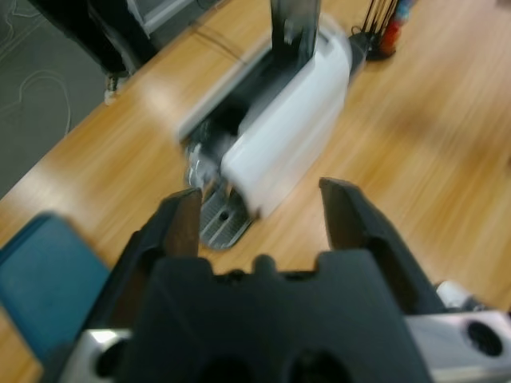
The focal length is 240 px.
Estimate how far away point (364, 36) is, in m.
0.49
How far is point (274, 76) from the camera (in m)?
0.22
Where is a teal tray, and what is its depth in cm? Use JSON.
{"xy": [44, 275], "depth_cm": 38.8}
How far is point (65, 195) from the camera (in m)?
0.43
